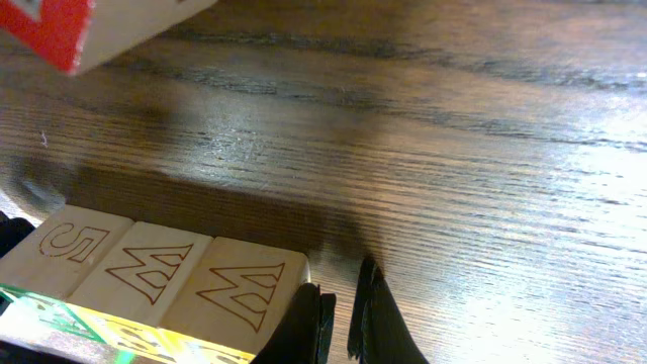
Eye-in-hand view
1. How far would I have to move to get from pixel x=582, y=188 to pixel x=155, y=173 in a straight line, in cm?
10.1 centimeters
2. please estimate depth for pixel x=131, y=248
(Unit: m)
0.098 meters
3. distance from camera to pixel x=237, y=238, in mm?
101 millimeters
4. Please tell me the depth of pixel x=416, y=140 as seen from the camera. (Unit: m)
0.065 meters
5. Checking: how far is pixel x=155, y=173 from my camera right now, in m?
0.093 meters
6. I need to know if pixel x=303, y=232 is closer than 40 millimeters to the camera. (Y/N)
N
